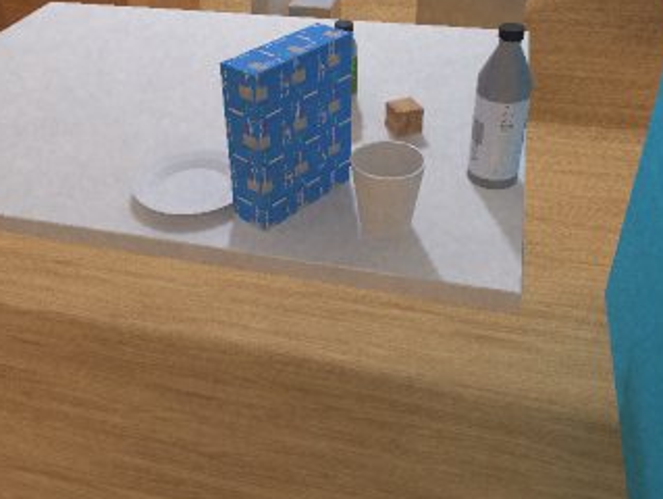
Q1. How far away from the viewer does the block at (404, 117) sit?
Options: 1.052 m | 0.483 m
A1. 1.052 m

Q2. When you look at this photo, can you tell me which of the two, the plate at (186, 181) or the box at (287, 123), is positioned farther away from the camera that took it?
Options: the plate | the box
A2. the plate

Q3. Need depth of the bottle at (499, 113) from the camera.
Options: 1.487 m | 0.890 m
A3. 0.890 m

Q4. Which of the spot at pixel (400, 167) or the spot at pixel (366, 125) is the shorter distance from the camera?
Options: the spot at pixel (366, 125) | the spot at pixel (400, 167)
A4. the spot at pixel (400, 167)

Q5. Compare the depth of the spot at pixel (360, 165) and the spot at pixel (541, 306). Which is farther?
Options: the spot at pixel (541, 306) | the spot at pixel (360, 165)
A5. the spot at pixel (541, 306)

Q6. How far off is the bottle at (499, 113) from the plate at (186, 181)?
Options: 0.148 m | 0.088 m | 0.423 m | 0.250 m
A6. 0.423 m

